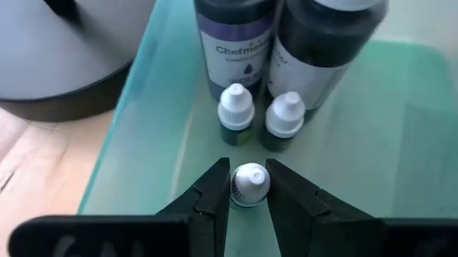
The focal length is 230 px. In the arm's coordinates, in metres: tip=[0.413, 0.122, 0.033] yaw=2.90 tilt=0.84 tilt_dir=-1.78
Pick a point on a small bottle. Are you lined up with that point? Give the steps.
Small bottle: pixel (236, 106)
Going straight down, the gripper lands at: (251, 171)
Error right in the image ≈ -0.007 m
Error up in the image ≈ 0.021 m
Image right, in the arm's axes = (cos(yaw), sin(yaw)) = (cos(2.90), sin(2.90)) = (-0.971, 0.239)
Image up, in the arm's axes = (-sin(yaw), cos(yaw)) = (-0.239, -0.971)
Move = error right * image right + error up * image up = -0.007 * (-0.971, 0.239) + 0.021 * (-0.239, -0.971) = (0.002, -0.022) m
New position = tip + move = (0.413, 0.122) + (0.002, -0.022) = (0.415, 0.100) m
Length of the move = sqrt(0.002^2 + (-0.022)^2) = 0.022 m
Lined up (within 0.02 m)? 0.022 >= 0.02, so no
